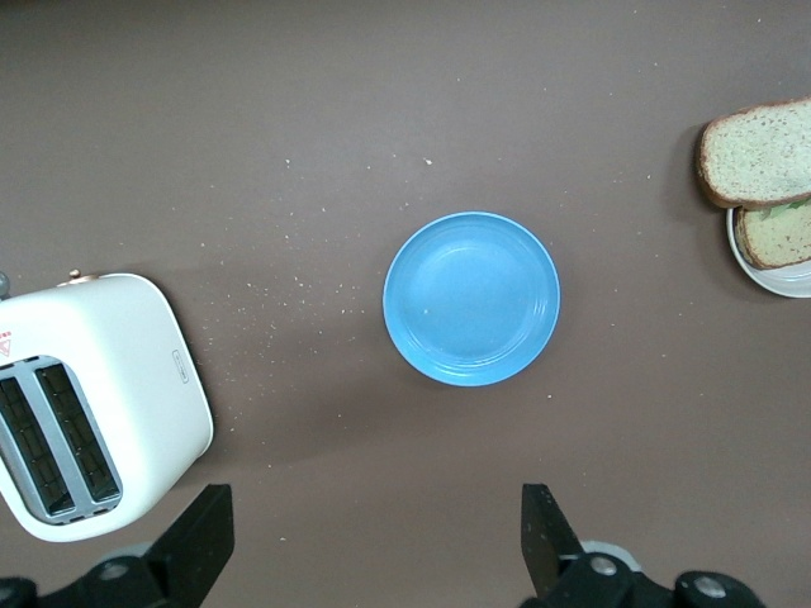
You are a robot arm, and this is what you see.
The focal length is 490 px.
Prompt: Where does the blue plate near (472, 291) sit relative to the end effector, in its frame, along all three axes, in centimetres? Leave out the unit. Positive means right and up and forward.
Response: 8.1, 4.7, 40.6

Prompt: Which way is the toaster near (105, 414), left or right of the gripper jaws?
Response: left

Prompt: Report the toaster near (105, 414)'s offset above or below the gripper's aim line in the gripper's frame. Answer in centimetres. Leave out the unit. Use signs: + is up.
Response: -4.9

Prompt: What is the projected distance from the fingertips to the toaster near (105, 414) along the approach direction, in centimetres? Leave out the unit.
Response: 24.5

